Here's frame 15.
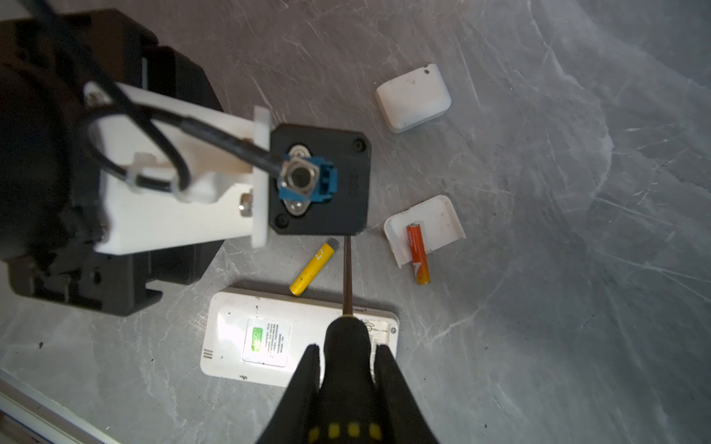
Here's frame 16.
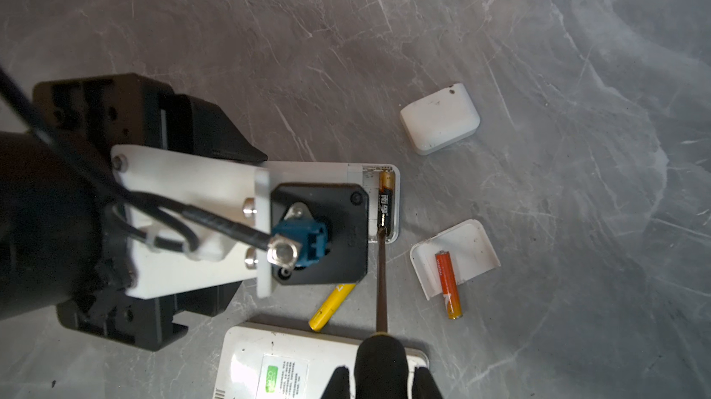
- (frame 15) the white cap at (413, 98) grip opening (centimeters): 5.4
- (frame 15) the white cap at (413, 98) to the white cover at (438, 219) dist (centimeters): 9.2
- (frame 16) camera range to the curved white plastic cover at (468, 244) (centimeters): 20.7
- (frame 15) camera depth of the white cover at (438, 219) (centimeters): 19.7
